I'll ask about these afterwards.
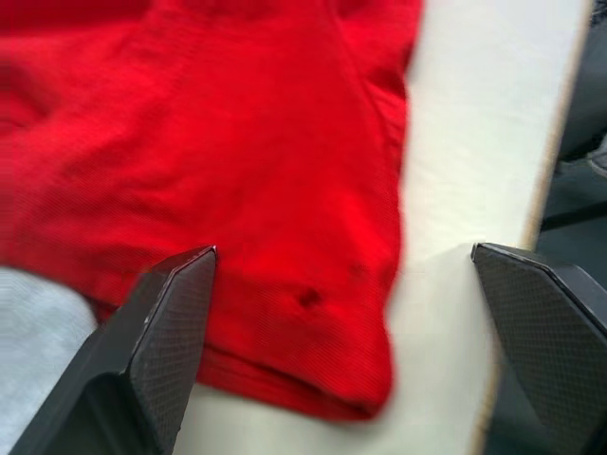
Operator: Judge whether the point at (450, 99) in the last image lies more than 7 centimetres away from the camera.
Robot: Yes
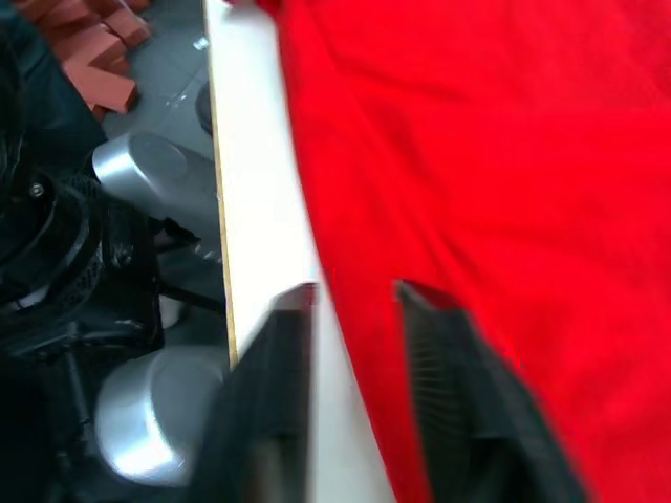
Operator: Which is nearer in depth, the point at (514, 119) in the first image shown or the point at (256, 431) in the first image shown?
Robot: The point at (256, 431) in the first image shown
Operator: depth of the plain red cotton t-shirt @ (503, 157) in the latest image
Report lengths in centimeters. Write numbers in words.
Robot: Seventeen centimetres
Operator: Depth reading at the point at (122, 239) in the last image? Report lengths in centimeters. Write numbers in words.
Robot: Twenty-eight centimetres
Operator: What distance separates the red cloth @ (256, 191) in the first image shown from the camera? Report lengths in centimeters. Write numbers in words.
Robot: Eleven centimetres
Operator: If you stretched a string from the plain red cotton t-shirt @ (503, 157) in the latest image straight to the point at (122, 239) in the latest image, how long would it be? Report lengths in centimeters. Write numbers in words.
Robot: Twenty-four centimetres
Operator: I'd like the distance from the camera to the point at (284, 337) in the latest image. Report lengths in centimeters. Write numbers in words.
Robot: Seven centimetres
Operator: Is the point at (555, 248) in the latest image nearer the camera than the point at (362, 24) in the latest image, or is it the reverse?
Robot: The point at (555, 248) in the latest image
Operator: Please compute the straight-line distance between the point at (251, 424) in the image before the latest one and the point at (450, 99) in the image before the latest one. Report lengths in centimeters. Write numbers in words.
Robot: Twelve centimetres
